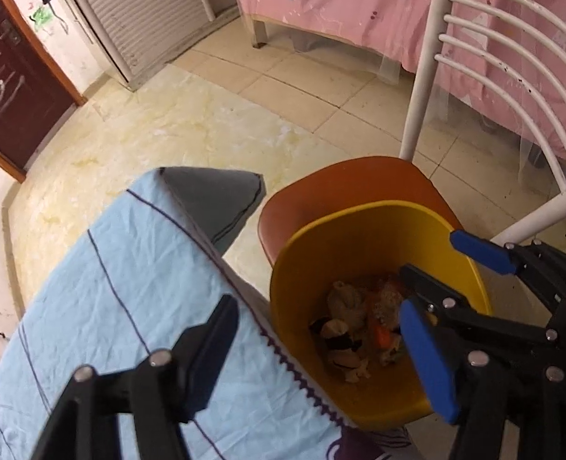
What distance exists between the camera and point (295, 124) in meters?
1.191

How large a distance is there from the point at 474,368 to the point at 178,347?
0.091 meters

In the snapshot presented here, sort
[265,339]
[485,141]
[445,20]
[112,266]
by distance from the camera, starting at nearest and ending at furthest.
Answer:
[265,339]
[112,266]
[445,20]
[485,141]

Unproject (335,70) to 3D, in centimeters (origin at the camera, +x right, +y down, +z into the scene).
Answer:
(24.8, -81.3, 128.9)

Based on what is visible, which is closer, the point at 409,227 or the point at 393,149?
the point at 409,227

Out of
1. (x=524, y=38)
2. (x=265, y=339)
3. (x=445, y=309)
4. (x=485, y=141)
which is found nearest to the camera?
(x=445, y=309)

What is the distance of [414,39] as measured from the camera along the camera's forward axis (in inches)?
31.38

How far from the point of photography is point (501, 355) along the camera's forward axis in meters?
0.094

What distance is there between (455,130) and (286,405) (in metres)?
1.263

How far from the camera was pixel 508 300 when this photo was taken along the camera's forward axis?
28.77 inches

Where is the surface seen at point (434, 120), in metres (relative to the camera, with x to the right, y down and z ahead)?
(0.645, -0.485, 1.059)

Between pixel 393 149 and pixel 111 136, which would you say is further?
pixel 111 136

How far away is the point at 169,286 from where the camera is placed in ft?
0.609

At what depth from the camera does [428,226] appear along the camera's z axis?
0.963ft

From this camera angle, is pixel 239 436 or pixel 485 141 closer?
pixel 239 436

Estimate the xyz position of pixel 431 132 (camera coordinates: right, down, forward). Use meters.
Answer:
(0.615, -0.415, 1.043)

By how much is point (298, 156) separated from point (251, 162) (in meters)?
0.195

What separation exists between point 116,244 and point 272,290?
15.3 centimetres

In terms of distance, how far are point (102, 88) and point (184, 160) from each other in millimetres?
1422

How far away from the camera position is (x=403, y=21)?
30.46 inches

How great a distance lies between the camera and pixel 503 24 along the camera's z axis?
52.1cm

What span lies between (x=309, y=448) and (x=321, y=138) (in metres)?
1.135

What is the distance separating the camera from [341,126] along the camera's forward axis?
3.750 ft
